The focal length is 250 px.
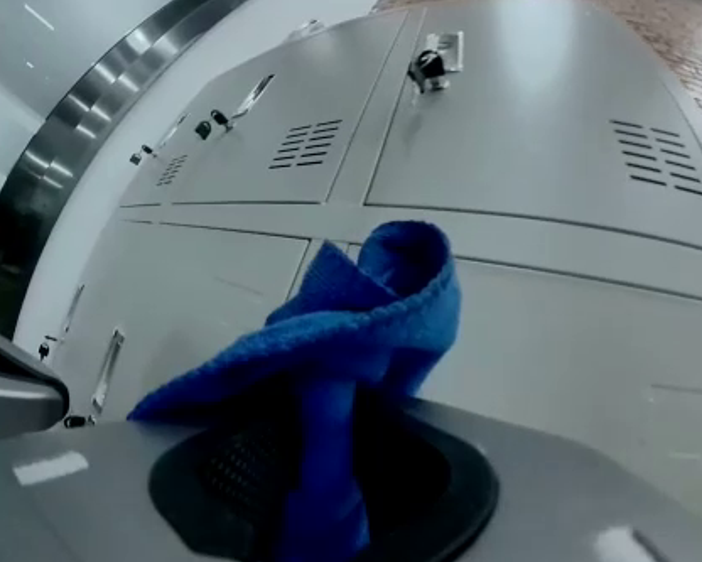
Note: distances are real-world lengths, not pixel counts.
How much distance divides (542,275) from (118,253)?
51.5cm

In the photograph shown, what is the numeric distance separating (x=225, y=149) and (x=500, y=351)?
0.36 m

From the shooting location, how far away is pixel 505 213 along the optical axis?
0.438ft

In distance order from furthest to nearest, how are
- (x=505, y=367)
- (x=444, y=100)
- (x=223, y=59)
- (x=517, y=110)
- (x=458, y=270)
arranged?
(x=223, y=59) > (x=444, y=100) > (x=517, y=110) > (x=458, y=270) > (x=505, y=367)

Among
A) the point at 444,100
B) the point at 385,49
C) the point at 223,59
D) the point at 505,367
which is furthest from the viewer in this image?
the point at 223,59

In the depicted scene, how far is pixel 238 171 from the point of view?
0.25 meters

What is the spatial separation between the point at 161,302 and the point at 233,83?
0.50 meters

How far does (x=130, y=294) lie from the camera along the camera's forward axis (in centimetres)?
25.5

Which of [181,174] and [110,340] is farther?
[181,174]

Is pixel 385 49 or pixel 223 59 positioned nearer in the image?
pixel 385 49

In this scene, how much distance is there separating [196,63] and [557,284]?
3.138ft

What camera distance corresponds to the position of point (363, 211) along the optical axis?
6.67 inches

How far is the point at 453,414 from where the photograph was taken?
0.227ft

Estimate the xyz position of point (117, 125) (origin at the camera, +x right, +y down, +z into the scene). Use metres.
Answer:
(-0.591, -0.386, 0.425)

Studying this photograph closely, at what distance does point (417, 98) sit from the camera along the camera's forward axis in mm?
194

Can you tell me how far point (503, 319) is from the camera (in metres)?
0.12

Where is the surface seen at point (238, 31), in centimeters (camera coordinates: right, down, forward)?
(-37.0, -84.8, 58.5)

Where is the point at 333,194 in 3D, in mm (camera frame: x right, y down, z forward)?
(-13, -65, 185)

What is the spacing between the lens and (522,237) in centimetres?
12.5

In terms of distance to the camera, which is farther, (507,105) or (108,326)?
(108,326)

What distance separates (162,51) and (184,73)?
0.10 metres

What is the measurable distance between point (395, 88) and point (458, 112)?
7.8 cm

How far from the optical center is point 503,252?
0.13 m
